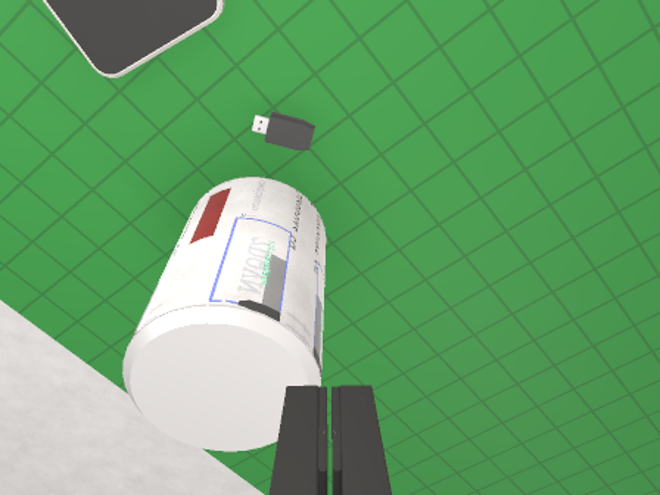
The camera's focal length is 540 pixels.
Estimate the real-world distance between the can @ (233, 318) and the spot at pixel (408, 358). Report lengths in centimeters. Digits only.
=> 18
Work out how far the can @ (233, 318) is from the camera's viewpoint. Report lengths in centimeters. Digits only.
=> 19
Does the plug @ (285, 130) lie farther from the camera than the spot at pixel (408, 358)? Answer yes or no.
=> no
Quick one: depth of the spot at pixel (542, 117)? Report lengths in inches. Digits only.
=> 10
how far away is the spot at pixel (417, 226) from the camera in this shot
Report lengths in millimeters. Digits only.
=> 292
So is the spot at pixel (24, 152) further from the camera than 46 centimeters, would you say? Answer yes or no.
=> no
